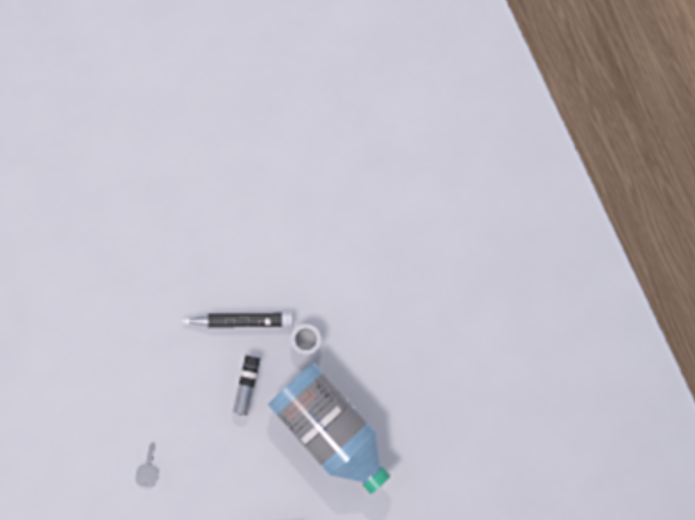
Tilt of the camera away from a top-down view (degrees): 8 deg
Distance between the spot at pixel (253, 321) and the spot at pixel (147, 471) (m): 0.20 m
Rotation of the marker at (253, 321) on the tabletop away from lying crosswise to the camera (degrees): 1 deg
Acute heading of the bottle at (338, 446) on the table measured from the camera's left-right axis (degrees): 48 deg
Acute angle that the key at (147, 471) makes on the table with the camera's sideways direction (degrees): 81 deg
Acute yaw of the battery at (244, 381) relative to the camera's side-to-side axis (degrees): 78 deg
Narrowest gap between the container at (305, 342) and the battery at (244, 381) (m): 0.04 m
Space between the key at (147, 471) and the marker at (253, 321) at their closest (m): 0.14 m
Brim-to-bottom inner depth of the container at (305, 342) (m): 0.02 m
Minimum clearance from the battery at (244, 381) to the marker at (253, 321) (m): 0.03 m
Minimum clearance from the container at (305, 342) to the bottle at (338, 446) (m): 0.01 m
